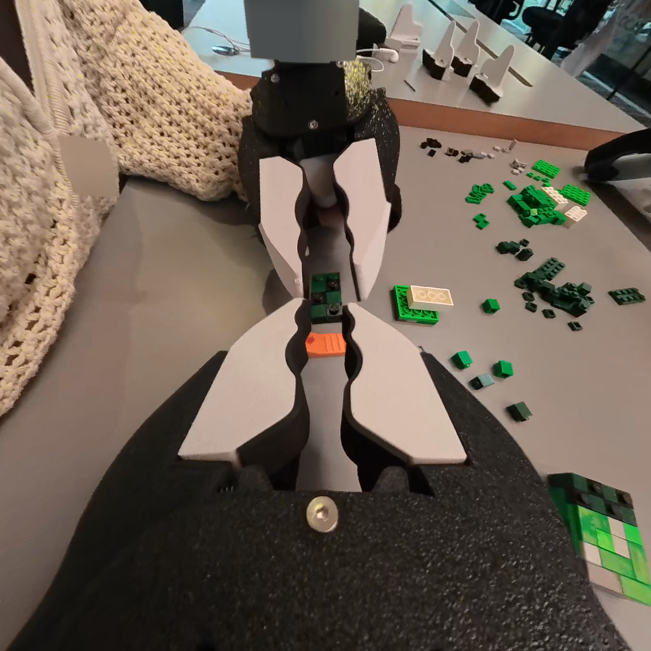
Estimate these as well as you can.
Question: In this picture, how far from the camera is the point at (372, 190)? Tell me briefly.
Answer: Maybe 0.154 metres.

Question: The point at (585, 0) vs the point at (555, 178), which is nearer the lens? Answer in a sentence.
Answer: Pretty sure it's the point at (555, 178).

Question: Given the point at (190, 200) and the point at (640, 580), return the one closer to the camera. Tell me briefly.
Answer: The point at (640, 580), it seems.

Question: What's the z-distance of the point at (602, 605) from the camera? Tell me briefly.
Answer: Depth: 0.138 metres.

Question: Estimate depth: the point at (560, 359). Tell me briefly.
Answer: Close to 0.217 metres.

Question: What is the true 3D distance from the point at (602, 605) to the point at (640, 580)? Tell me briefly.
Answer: Roughly 0.023 metres.

